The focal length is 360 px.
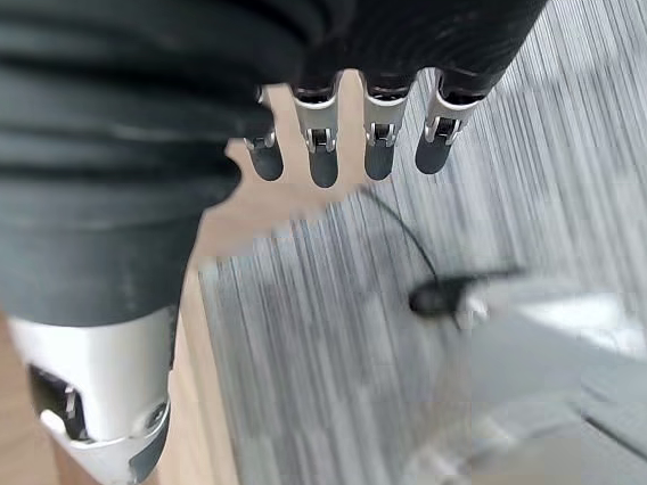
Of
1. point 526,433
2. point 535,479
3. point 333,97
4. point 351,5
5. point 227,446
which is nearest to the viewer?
point 351,5

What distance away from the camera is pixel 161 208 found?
0.056 metres

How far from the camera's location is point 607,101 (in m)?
0.546

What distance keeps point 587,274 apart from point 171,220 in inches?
25.17

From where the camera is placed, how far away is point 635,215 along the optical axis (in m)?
0.533

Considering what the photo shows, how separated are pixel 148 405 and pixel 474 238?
0.575 meters

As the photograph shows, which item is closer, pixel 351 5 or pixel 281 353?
pixel 351 5

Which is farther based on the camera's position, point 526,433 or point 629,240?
point 629,240

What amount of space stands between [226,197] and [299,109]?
0.092 m

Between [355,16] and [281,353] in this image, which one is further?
[281,353]

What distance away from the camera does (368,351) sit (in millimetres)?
610

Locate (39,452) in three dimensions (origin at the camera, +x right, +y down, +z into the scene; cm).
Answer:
(-54.2, 40.1, 64.5)

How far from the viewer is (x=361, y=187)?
0.620 m

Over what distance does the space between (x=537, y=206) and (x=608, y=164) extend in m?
0.110

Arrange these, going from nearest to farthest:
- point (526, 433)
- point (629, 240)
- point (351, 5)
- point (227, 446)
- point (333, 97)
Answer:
1. point (351, 5)
2. point (333, 97)
3. point (526, 433)
4. point (629, 240)
5. point (227, 446)

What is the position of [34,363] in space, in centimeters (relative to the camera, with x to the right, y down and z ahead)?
(-5.6, 2.3, 6.6)

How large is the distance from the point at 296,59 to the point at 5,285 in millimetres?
63

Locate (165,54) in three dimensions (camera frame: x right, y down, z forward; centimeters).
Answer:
(-2.1, -2.5, 4.7)

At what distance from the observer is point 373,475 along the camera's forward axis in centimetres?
60.4

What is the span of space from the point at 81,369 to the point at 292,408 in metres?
0.638

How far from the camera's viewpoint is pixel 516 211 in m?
0.566

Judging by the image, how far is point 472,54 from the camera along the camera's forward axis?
84mm

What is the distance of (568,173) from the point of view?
1.814ft
